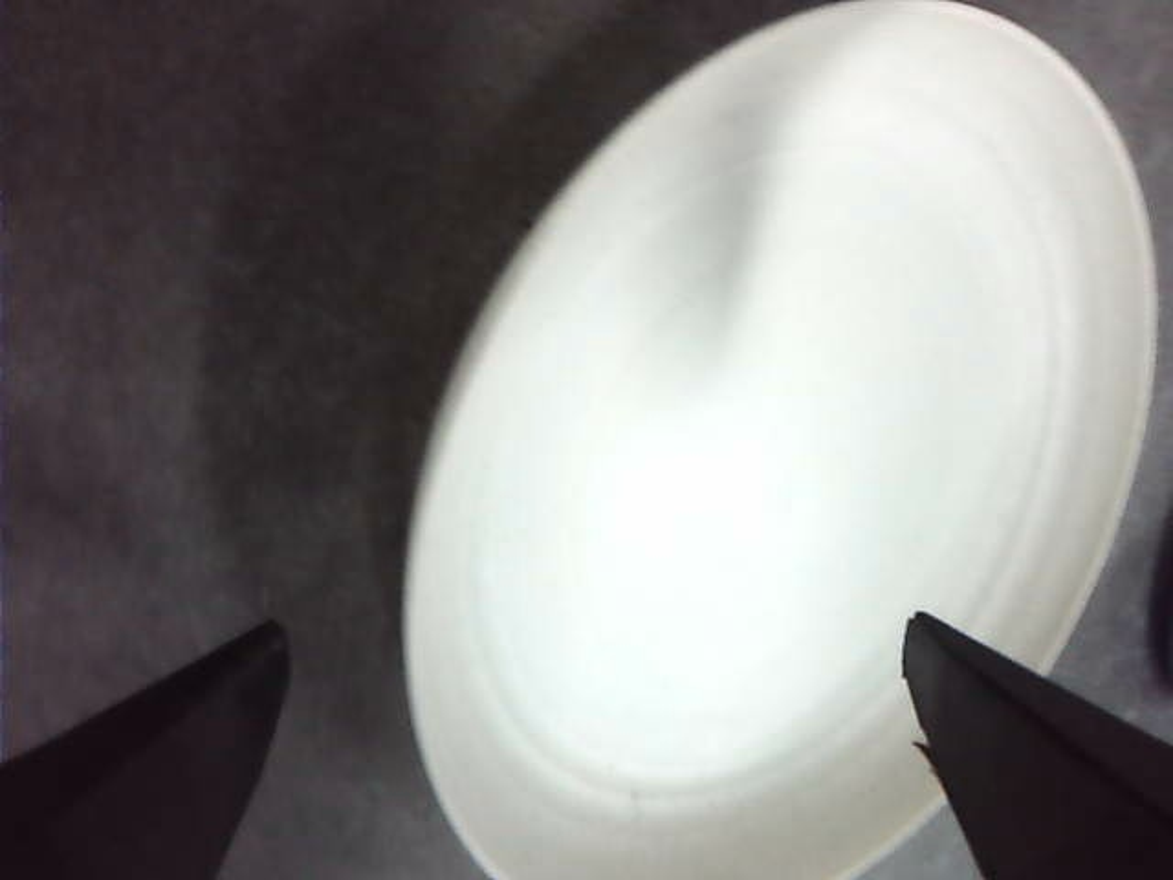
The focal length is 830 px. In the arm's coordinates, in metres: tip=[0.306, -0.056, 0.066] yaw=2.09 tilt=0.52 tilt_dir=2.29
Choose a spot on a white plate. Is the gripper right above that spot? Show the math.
White plate: at (800, 384)
Where the gripper would land: (492, 542)
Gap right in the image: about 0.081 m
Gap up in the image: about 0.021 m
Image right, in the arm's axes = (cos(yaw), sin(yaw)) = (cos(2.09), sin(2.09)) = (-0.496, 0.868)
Image up, in the arm's axes = (-sin(yaw), cos(yaw)) = (-0.868, -0.496)
Move = gap right * image right + gap up * image up = 0.081 * (-0.496, 0.868) + 0.021 * (-0.868, -0.496) = (-0.058, 0.060) m
Goal = tip + move = (0.306, -0.056) + (-0.058, 0.060) = (0.248, 0.004) m
Distance to move = sqrt((-0.058)^2 + 0.060^2) = 0.083 m
Lined up (within 0.02 m)? 0.083 >= 0.02, so no
